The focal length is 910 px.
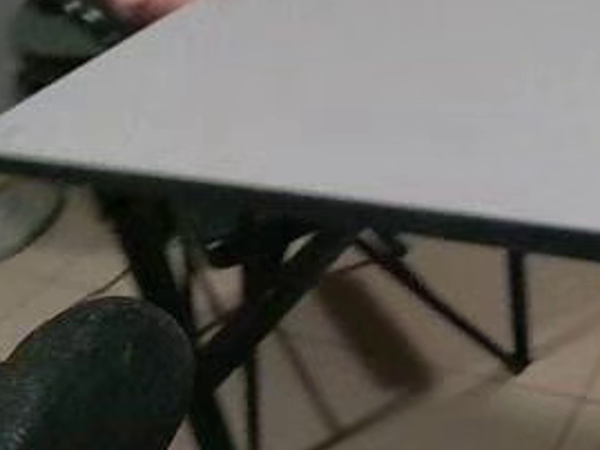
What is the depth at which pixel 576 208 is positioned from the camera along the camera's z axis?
1.183 feet

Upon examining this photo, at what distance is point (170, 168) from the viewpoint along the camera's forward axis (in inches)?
18.98

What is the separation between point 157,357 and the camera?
0.094m

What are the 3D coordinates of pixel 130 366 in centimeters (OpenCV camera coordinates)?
(-1.6, 1.4, 8.8)

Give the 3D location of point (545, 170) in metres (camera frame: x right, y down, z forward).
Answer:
(0.107, -0.023, 0.390)

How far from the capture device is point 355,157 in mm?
443

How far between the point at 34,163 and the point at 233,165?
13.6cm

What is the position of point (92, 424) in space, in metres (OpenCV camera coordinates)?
(-0.018, 0.017, 0.078)

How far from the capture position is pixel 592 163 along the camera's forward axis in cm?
38.5

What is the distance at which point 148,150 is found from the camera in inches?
20.06

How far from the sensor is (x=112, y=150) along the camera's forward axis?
1.712 ft

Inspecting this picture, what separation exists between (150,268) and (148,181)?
12.3 centimetres

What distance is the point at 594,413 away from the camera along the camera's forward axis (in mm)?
1091

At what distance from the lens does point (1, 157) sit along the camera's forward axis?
21.74 inches
